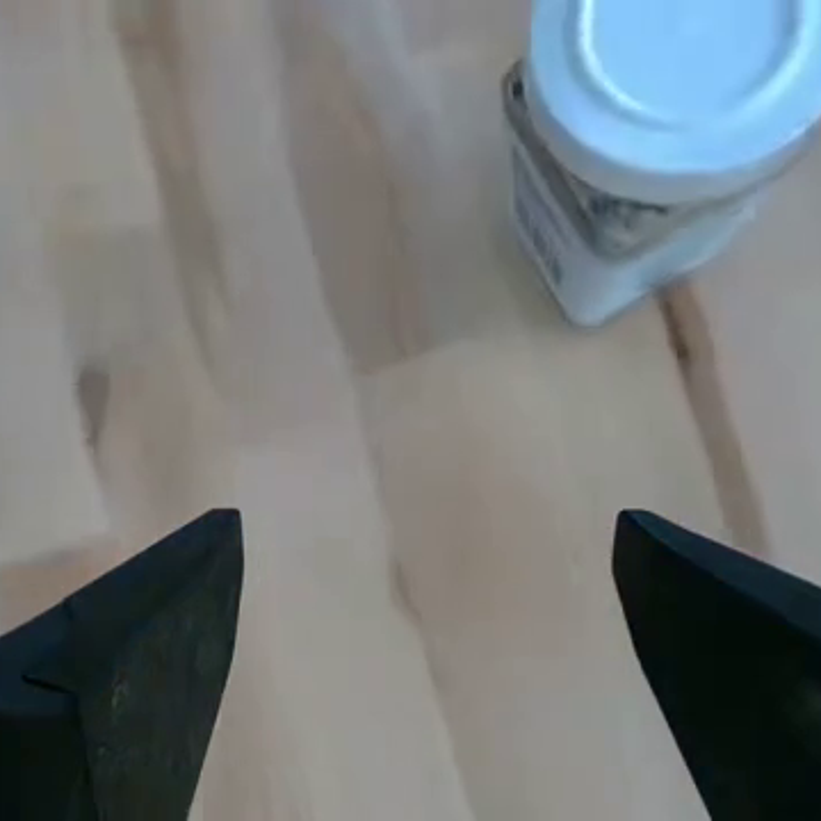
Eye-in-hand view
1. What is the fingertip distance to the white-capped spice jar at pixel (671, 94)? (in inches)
2.8
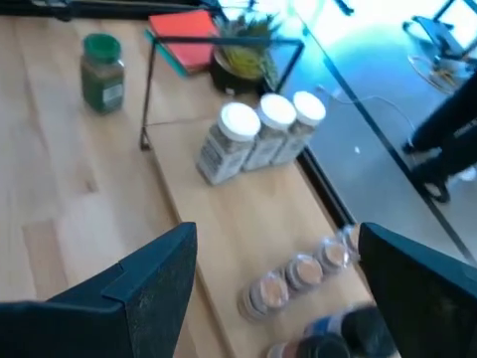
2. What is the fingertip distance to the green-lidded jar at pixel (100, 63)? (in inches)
15.0
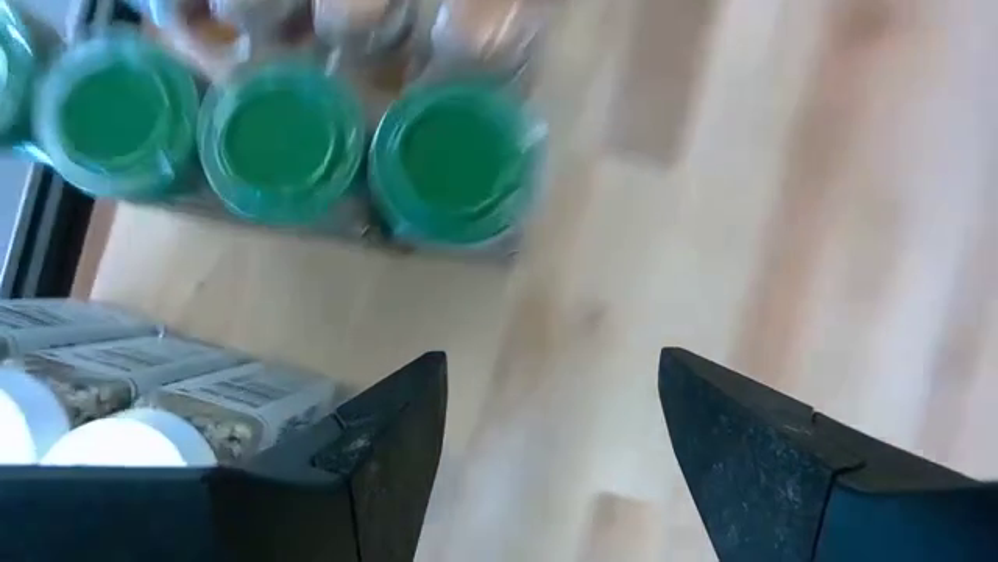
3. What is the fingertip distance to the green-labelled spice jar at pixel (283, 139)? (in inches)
3.4
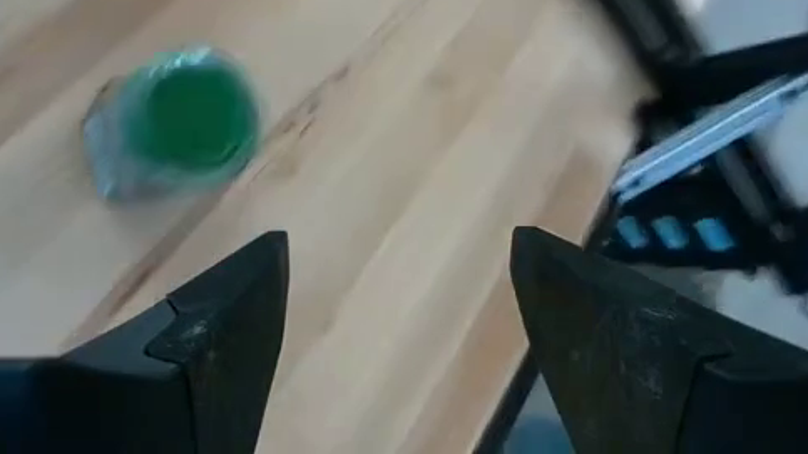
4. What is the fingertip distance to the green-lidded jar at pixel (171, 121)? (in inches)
3.4
